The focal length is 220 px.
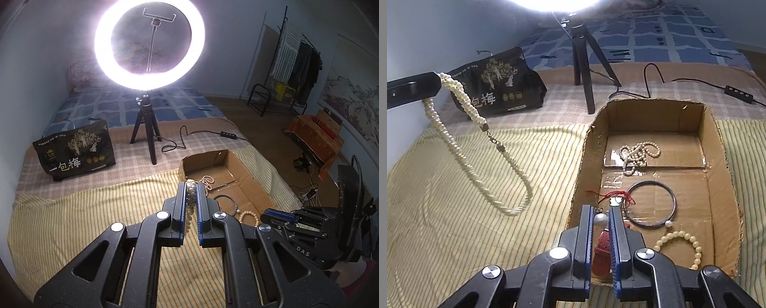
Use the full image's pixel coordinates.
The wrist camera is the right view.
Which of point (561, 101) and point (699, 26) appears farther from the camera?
point (699, 26)

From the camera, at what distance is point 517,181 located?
0.356 meters

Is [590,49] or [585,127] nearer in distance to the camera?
[585,127]

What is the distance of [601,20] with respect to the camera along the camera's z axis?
966 mm

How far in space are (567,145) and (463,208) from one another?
219 millimetres

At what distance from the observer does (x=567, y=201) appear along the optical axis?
306 mm

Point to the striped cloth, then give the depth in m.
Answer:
(454,208), 0.346 m

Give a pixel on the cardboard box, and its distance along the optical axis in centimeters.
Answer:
(720, 156), 23.1 centimeters

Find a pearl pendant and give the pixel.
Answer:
[600, 219]

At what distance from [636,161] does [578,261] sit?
0.819ft

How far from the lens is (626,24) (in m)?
0.871

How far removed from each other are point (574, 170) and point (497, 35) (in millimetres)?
874

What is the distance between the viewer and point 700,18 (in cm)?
86.2

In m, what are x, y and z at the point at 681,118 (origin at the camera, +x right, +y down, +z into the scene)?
(0.168, -0.058, 0.316)

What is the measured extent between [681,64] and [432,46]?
0.797m

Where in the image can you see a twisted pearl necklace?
(460, 156)

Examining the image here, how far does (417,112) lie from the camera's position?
0.559 meters

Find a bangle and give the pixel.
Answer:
(652,205)

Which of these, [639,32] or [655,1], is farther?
[655,1]

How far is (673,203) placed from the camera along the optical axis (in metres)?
0.260

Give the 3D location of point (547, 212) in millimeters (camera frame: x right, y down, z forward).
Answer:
(-42, 83, 301)

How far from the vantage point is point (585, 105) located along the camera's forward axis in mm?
458
